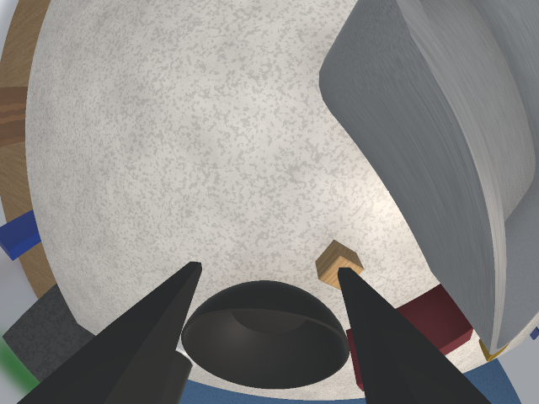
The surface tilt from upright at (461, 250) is 0°.
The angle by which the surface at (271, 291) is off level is 74°.
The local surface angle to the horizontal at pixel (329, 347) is 69°.
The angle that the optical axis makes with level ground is 70°.
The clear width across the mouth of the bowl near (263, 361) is 15.2 cm.
